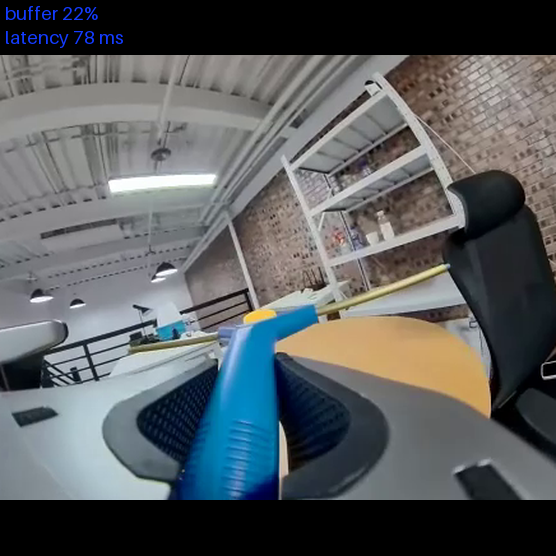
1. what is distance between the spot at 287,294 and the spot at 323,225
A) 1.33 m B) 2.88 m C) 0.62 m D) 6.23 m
A
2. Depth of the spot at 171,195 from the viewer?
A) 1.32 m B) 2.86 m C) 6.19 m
B
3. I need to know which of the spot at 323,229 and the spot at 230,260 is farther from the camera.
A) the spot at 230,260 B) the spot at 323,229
A
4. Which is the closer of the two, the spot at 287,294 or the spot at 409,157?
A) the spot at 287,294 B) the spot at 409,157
B
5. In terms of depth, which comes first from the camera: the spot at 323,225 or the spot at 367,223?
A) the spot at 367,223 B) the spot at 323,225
A
